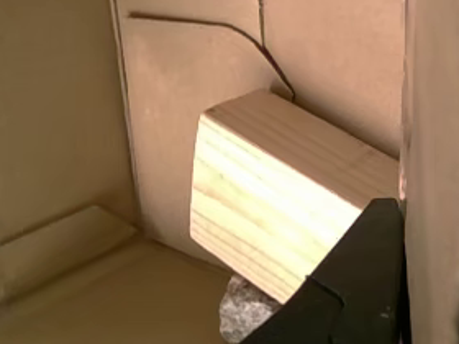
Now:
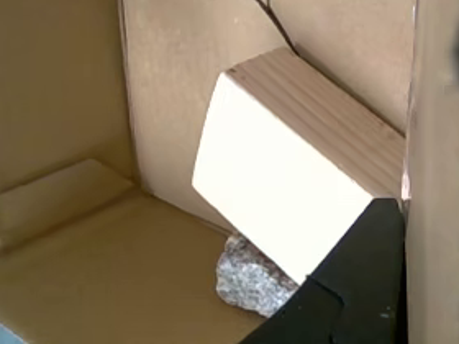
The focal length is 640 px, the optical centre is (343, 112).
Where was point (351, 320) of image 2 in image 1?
on the gripper
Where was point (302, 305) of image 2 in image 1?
on the gripper
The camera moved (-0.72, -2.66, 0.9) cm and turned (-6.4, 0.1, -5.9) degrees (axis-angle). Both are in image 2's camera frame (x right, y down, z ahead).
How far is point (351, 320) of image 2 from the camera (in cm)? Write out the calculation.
Match in image 1: it moves with the camera, so can't triangulate
Estimated depth ~ 6.3 cm
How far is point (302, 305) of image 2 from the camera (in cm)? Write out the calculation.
Match in image 1: it moves with the camera, so can't triangulate
Estimated depth ~ 6.6 cm
